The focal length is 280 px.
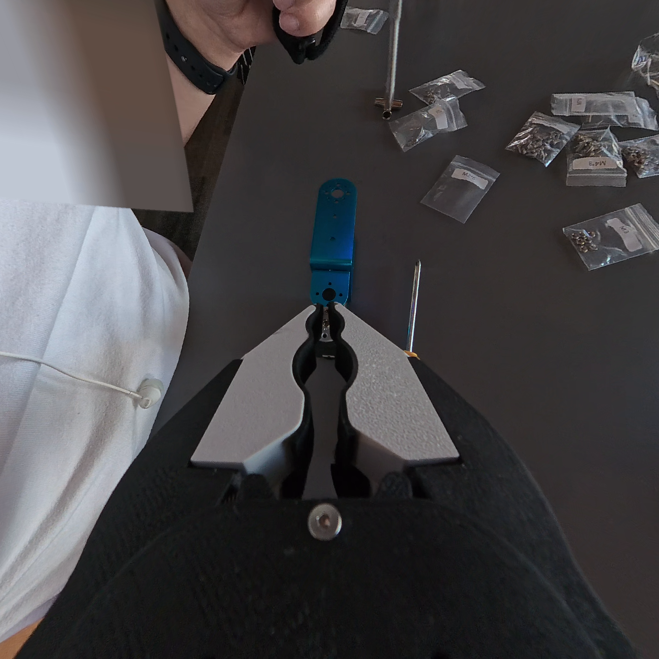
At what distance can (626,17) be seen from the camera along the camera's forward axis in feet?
0.950

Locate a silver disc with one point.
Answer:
[326,330]

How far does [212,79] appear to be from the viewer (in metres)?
0.220

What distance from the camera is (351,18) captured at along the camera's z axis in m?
0.324

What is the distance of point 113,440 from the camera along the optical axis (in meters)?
0.161

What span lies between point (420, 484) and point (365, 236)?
20.4 cm

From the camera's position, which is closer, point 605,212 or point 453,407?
point 453,407

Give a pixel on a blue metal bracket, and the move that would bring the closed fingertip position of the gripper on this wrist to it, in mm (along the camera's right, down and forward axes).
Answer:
(333, 242), offset (4, -39, 13)

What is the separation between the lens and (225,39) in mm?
199

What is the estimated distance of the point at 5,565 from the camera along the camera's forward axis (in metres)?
0.128

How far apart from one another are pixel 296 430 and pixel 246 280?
0.588 feet

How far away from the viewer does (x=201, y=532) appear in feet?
0.160

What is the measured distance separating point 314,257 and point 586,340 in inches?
7.71

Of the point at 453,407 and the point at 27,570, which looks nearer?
the point at 453,407

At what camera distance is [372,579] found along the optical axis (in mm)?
43

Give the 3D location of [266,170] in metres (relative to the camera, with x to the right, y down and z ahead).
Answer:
(-0.059, -0.151, 0.262)

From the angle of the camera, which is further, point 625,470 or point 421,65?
point 421,65

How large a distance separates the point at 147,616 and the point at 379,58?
1.414 ft

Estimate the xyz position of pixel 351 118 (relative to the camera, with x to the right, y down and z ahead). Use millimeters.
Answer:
(22, -210, 275)
